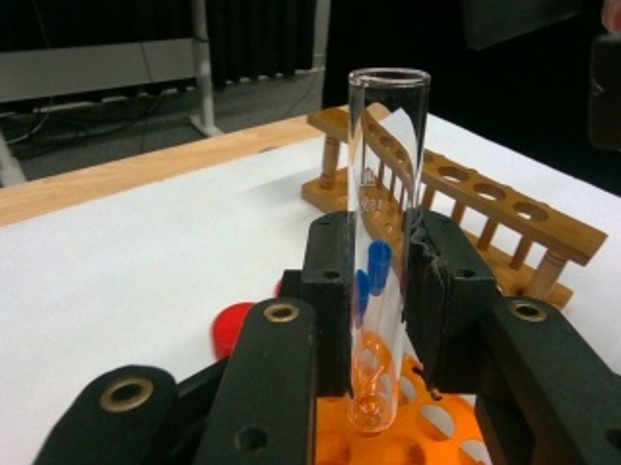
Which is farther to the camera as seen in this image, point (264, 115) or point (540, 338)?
point (264, 115)

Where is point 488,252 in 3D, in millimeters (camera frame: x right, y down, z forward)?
(147, 17, 339)

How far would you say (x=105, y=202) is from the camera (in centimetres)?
38.2

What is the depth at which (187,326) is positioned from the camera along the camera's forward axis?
0.28 metres

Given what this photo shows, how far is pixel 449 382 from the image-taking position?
3.16 inches

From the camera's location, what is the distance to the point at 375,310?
88 millimetres

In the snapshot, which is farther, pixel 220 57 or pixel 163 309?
pixel 220 57

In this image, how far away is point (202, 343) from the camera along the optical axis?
0.882 ft

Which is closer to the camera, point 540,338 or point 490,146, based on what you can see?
point 540,338

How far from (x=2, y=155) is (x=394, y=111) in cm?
175.0

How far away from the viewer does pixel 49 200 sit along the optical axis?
1.350ft

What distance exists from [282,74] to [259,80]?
0.18 meters

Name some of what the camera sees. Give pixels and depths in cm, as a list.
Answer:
- wooden tube rack (501, 208): 26.4 cm
- orange tube rack (424, 438): 17.7 cm

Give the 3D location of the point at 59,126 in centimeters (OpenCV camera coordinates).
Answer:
(-105.8, -44.7, 183.7)

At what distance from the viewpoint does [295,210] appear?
395 mm

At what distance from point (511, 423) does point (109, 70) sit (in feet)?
5.91

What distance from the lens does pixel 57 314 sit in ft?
0.92

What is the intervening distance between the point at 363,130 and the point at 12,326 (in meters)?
0.29
